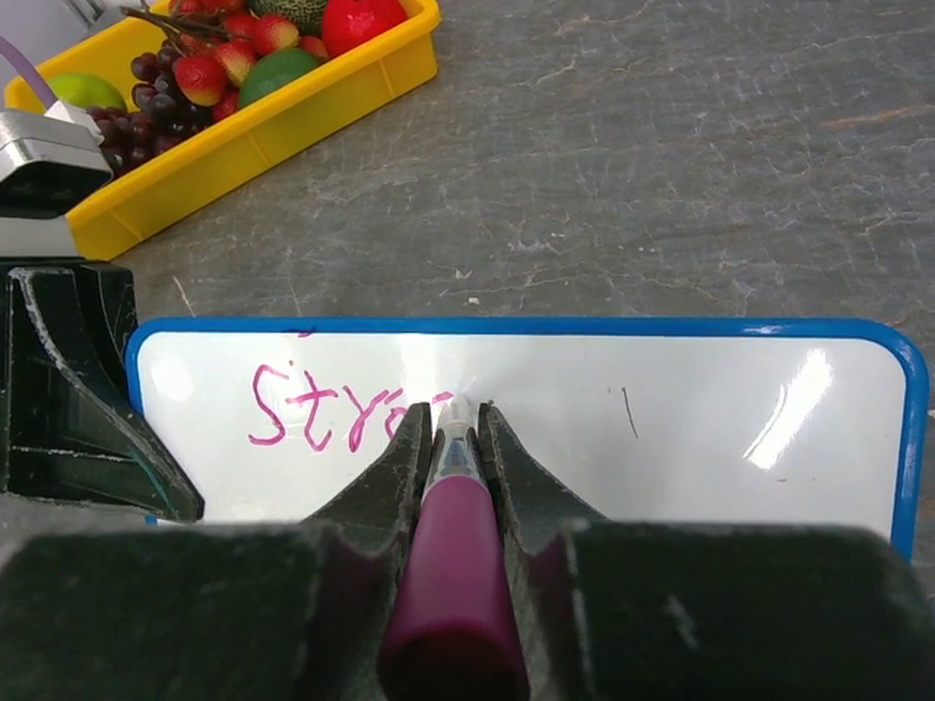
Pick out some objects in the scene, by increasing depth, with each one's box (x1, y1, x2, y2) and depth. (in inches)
1. whiteboard with blue frame: [127, 318, 928, 556]; 7.6 in
2. green lime: [238, 48, 324, 110]; 18.3 in
3. red strawberry: [174, 55, 228, 107]; 18.3 in
4. yellow plastic bin: [4, 0, 440, 260]; 18.5 in
5. red strawberry: [212, 39, 257, 88]; 19.1 in
6. red strawberry: [253, 15, 299, 55]; 19.1 in
7. red strawberry: [212, 91, 240, 123]; 19.2 in
8. red strawberry: [298, 37, 327, 60]; 19.7 in
9. red strawberry: [222, 13, 257, 39]; 19.8 in

